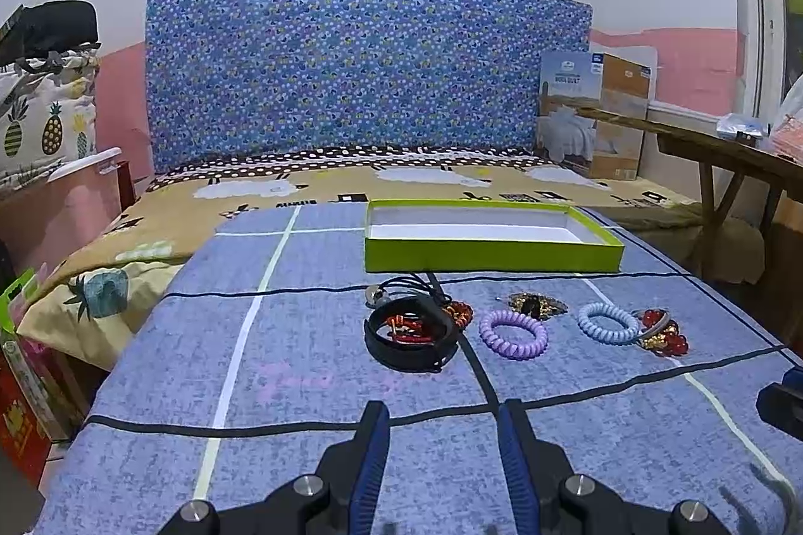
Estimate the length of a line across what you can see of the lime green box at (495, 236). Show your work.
Actual size: about 30.0 cm
Edge pixels: (364, 236), (616, 236)
Size in the image = 616 - 364 = 252 px
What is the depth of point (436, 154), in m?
1.46
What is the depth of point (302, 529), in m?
0.06
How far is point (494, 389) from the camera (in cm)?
22.8
